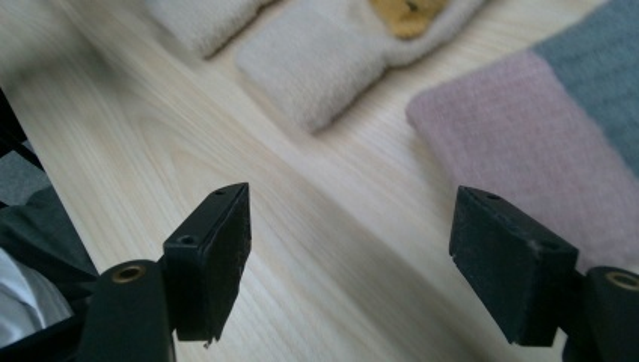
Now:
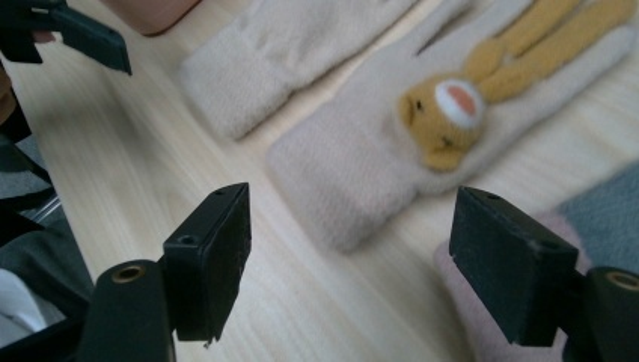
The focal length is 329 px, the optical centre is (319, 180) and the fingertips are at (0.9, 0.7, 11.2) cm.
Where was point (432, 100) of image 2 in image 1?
out of view
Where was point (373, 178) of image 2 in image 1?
[340, 54]
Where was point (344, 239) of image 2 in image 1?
[315, 112]
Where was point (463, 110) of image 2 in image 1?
out of view
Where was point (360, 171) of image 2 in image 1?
[328, 49]
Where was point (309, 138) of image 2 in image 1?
[277, 32]
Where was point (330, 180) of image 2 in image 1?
[298, 61]
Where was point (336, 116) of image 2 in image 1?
[303, 11]
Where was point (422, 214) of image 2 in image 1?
[394, 91]
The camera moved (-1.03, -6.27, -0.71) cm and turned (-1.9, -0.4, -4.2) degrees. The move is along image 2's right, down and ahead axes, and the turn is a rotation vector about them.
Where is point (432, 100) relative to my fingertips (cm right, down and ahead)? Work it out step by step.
Match in image 1: out of view, so can't triangulate
Depth ≈ 14.9 cm
Right of the camera = (x − centre x) × depth ÷ focal length = (432 − 319) × 14.9 ÷ 329 = 5.1 cm
Down from the camera = (y − centre y) × depth ÷ focal length = (100 − 180) × 14.9 ÷ 329 = -3.6 cm
Offset = (right, down, depth) − fingertips = (5.1, -3.6, 14.9) − (0.9, 0.7, 11.2) = (4.2, -4.3, 3.7) cm
Between the fingers? no
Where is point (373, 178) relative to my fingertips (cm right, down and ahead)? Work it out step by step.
Match in image 1: (340, 54)
Lens distortion: small
Corrected for the turn = (340, 54) rotated by (1.9, 0.4, 4.2) degrees = (352, 43)
Shift in y = 43 − 178 = -135 px
Pixels from centre = 43 − 180 = -137 px
Depth = (focal length × move down − pixels from centre × move ahead) ÷ shift = (329 × (-6.27) − (-137) × (-0.71)) ÷ (-135) = (-2062.83 − 97.27) ÷ (-135) = -2160.1 ÷ (-135) = 16.0 cm
Right of the camera = (x − centre x) × depth ÷ focal length = (373 − 319) × 16.0 ÷ 329 = 2.6 cm
Down from the camera = (y − centre y) × depth ÷ focal length = (178 − 180) × 16.0 ÷ 329 = -0.1 cm
Offset = (right, down, depth) − fingertips = (2.6, -0.1, 16.0) − (0.9, 0.7, 11.2) = (1.7, -0.8, 4.8) cm
Between the fingers? no
